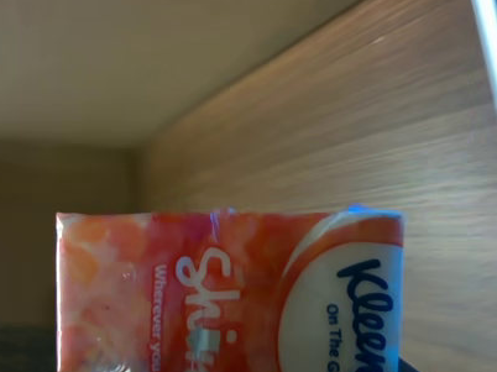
The gripper should point straight at the red packet. How far must it move in each in-plane direction? Tell me briefly.

Move the gripper 0 in right and 1 in up.

Can you tell how far the red packet is from the camera? Tell me briefly.

It's roughly 3 in from the lens.

